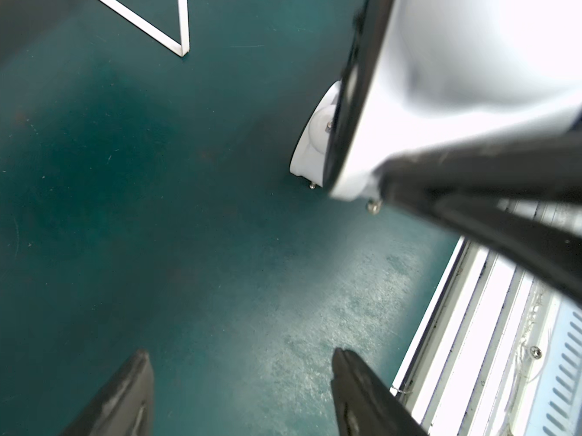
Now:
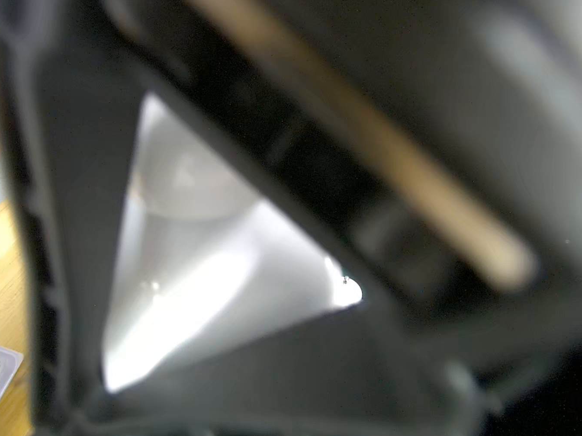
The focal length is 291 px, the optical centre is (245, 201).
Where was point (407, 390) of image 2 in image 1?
moved
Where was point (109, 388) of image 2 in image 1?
moved
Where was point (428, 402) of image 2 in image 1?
moved
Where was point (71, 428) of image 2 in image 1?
moved
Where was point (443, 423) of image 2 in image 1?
moved
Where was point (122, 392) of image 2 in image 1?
moved
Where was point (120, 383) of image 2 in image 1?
moved
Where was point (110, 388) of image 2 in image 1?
moved
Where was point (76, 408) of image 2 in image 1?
moved
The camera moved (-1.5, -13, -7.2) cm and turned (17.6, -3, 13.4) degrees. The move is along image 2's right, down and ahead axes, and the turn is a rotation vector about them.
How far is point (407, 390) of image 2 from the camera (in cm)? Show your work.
In image 1: it moved, so can't triangulate
Estimated depth ≈ 5.0 cm
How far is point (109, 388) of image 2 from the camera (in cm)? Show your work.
In image 1: it moved, so can't triangulate
Estimated depth ≈ 5.9 cm
